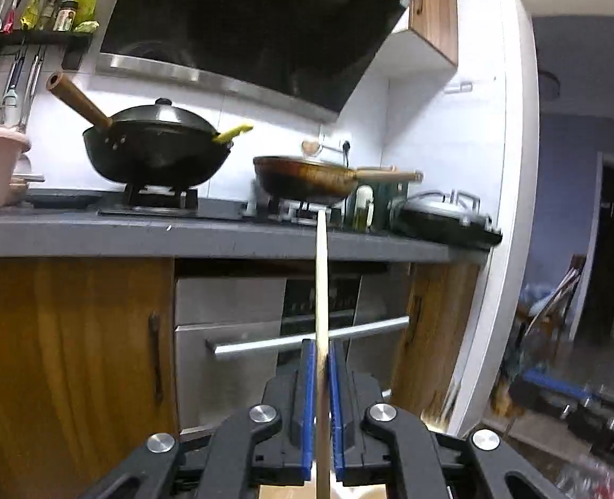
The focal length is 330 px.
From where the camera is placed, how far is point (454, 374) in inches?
43.69

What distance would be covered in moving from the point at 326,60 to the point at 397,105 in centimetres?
51.9

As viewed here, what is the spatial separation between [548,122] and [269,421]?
4.04 metres

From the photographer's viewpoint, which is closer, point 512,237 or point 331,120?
point 512,237

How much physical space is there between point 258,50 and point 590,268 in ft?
11.28

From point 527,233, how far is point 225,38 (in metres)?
1.28

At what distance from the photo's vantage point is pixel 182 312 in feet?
1.55

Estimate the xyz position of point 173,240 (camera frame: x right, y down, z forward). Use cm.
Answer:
(-18.2, -1.4, 42.3)

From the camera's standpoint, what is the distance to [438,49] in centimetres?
101.9

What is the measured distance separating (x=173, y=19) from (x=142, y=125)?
48.0cm

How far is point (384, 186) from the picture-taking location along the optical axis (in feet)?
4.00

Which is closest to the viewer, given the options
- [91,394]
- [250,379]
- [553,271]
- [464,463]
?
[464,463]

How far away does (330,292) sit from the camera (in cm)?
65.3

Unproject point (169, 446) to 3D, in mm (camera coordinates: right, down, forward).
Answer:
(-34, 46, 63)

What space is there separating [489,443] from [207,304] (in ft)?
1.59

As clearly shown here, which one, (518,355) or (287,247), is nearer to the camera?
(287,247)

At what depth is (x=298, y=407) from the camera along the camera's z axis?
0.08m

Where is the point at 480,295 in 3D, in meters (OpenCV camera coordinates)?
(0.627, 0.158, 1.059)

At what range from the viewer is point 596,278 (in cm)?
241.1

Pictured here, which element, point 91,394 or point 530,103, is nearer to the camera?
point 91,394

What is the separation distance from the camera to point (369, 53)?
1.03 meters

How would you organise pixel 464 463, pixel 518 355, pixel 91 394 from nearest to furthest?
pixel 464 463
pixel 91 394
pixel 518 355

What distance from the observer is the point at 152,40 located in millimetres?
726
